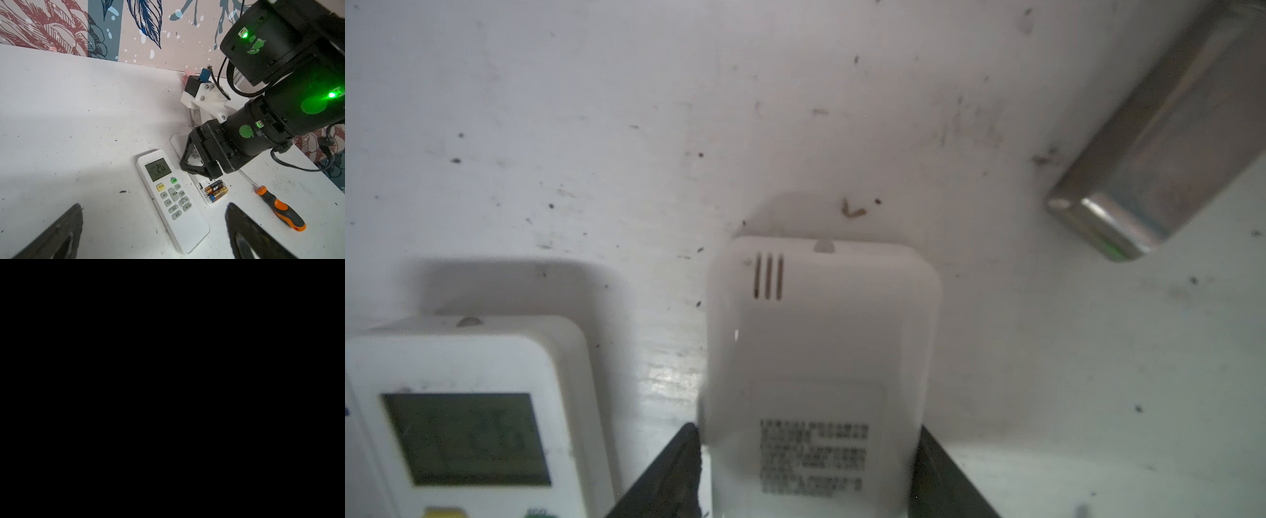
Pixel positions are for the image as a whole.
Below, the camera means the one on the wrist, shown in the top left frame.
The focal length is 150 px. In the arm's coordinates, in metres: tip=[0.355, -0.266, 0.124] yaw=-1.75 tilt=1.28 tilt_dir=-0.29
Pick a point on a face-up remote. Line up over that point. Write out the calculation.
Face-up remote: at (171, 197)
Where the gripper would land: (119, 243)
Offset right in the picture ≈ 0.063 m
Offset up in the picture ≈ 0.049 m
Picture right, in the arm's axes = (cos(yaw), sin(yaw)) = (cos(-1.75), sin(-1.75)) = (-0.178, -0.984)
Picture up, in the arm's axes = (-sin(yaw), cos(yaw)) = (0.984, -0.178)
Move = offset right × picture right + offset up × picture up = 0.063 × (-0.178, -0.984) + 0.049 × (0.984, -0.178) = (0.037, -0.071) m
New position = tip + move = (0.355, -0.266) + (0.037, -0.071) = (0.392, -0.337) m
Length of the move = √(0.037² + (-0.071)²) = 0.080 m
Already lined up (within 0.02 m)? 0.080 ≥ 0.02, so no
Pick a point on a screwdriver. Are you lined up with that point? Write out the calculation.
Screwdriver: at (281, 208)
Where the gripper would land: (119, 243)
Offset right in the picture ≈ 0.278 m
Offset up in the picture ≈ 0.053 m
Picture right, in the arm's axes = (cos(yaw), sin(yaw)) = (cos(-1.75), sin(-1.75)) = (-0.178, -0.984)
Picture up, in the arm's axes = (-sin(yaw), cos(yaw)) = (0.984, -0.178)
Move = offset right × picture right + offset up × picture up = 0.278 × (-0.178, -0.984) + 0.053 × (0.984, -0.178) = (0.003, -0.283) m
New position = tip + move = (0.355, -0.266) + (0.003, -0.283) = (0.358, -0.549) m
Length of the move = √(0.003² + (-0.283)²) = 0.283 m
Lined up (within 0.02 m)? 0.283 ≥ 0.02, so no
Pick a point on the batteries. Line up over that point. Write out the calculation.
Batteries: at (215, 190)
Where the gripper would land: (119, 243)
Offset right in the picture ≈ 0.150 m
Offset up in the picture ≈ 0.071 m
Picture right, in the arm's axes = (cos(yaw), sin(yaw)) = (cos(-1.75), sin(-1.75)) = (-0.178, -0.984)
Picture up, in the arm's axes = (-sin(yaw), cos(yaw)) = (0.984, -0.178)
Move = offset right × picture right + offset up × picture up = 0.150 × (-0.178, -0.984) + 0.071 × (0.984, -0.178) = (0.043, -0.160) m
New position = tip + move = (0.355, -0.266) + (0.043, -0.160) = (0.398, -0.426) m
Length of the move = √(0.043² + (-0.160)²) = 0.166 m
Already lined up (within 0.02 m)? 0.166 ≥ 0.02, so no
